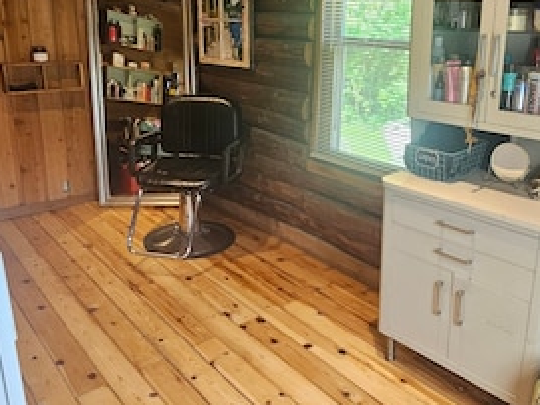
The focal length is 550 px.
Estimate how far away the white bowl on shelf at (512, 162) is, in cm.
209.4
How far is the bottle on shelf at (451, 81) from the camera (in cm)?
207.6
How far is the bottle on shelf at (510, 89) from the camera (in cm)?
190.6
